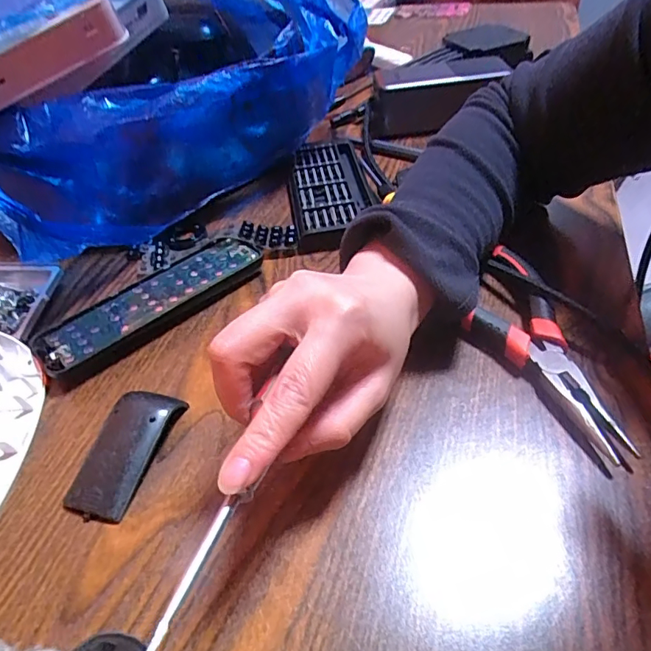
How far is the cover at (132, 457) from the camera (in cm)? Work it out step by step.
Opposite edges: (160, 394), (84, 519)
True size across the view ≈ 7.5 cm
Apparent size = √((160 − 84)² + (519 − 394)²) = 146 px
Focal length ≈ 490 px
Depth = focal length × true size / apparent size = 490 × 7.5 / 146 = 25.2 cm
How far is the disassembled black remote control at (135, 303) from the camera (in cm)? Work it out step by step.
Opposite edges: (43, 364), (259, 250)
True size across the view ≈ 16.5 cm
Apparent size = √((259 − 43)² + (364 − 250)²) = 244 px
Depth = focal length × true size / apparent size = 490 × 16.5 / 244 = 33.1 cm
